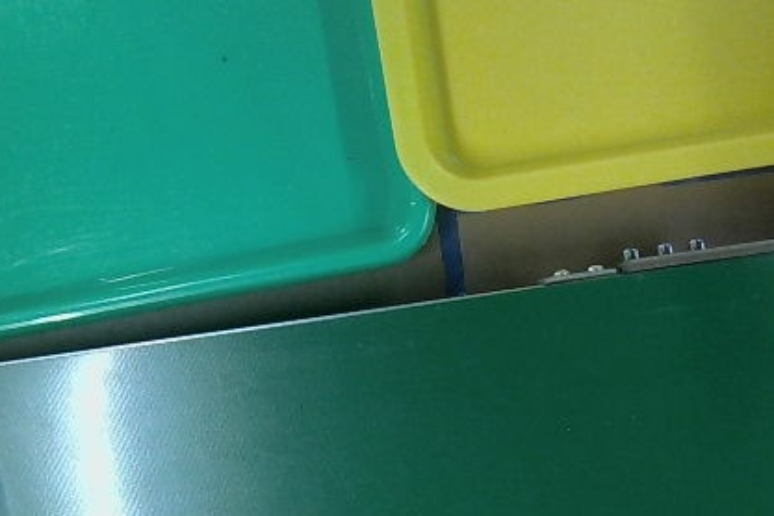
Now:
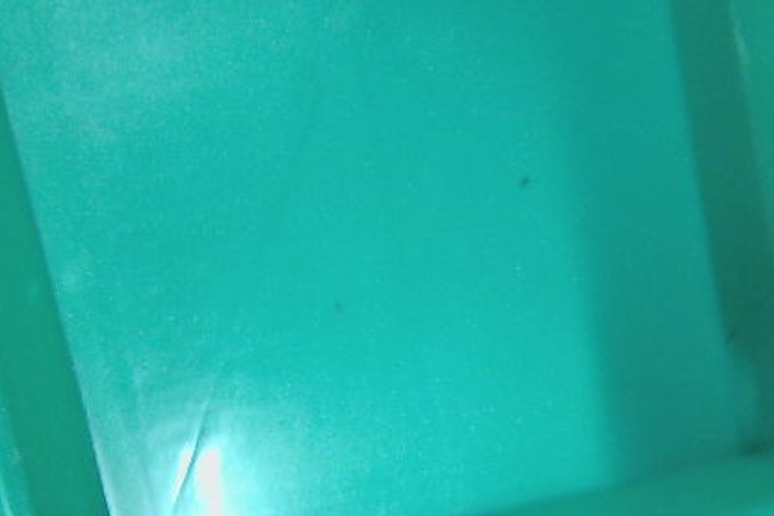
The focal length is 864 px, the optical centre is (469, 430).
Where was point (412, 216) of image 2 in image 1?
[159, 74]
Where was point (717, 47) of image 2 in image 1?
out of view
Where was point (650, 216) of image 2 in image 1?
[301, 81]
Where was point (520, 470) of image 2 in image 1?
[224, 234]
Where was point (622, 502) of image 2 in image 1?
[281, 252]
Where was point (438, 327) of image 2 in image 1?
[174, 143]
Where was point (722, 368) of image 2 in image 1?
[344, 176]
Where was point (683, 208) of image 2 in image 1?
[321, 78]
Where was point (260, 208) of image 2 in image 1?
[65, 65]
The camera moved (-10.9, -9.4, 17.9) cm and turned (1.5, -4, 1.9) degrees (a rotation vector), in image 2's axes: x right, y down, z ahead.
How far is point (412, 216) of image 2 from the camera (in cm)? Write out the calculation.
In image 1: (159, 74)
Lens distortion: small
With the camera's turn undone = (159, 74) rotated by (-1.5, 4, -1.9) degrees = (217, 117)
Shift in x = 217 - 412 = -195 px
Pixels from centre = 217 - 469 = -252 px
Depth = (focal length * move right - pixels from centre * move ahead) / shift = (864 * (-10.9) - (-252) * 17.9) / (-195) = (-9417.6 - (-4510.8)) / (-195) = -4906.8 / (-195) = 25.2 cm
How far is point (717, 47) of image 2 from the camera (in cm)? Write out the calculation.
In image 1: out of view, so can't triangulate
Depth ≈ 24.2 cm
